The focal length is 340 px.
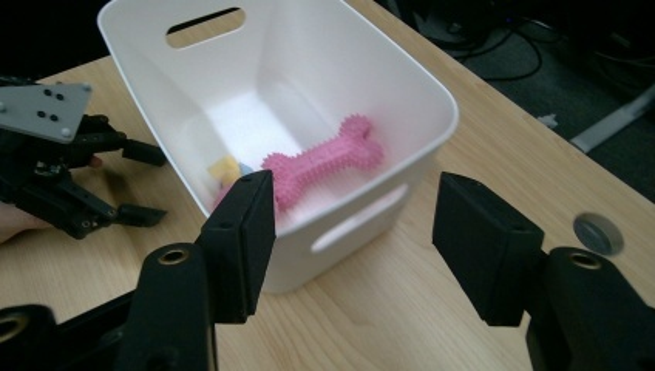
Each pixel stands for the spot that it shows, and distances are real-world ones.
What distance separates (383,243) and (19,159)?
0.995ft

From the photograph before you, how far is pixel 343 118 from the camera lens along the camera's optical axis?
364mm

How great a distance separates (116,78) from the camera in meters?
0.431

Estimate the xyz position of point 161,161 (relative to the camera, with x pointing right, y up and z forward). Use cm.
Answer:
(-17.6, 2.7, 35.7)

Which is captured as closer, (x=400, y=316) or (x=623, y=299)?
(x=623, y=299)

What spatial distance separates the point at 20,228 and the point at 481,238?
37.7 centimetres

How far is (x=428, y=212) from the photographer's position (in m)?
0.349

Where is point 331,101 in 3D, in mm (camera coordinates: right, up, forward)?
(6, 94, 369)

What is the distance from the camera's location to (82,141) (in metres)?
0.296

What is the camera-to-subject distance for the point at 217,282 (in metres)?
0.076

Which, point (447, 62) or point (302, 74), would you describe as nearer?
point (302, 74)

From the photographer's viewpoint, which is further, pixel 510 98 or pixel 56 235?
pixel 510 98

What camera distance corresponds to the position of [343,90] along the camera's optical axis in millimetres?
342

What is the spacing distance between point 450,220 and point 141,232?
31.3 cm

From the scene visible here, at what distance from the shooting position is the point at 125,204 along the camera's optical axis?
29.4 centimetres

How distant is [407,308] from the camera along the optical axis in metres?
0.297

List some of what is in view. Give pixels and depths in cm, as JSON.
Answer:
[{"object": "round grey disc", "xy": [597, 232], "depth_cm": 35.1}, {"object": "toy", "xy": [325, 159], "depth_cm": 31.1}]

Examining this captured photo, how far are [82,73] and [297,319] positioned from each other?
41.7 cm
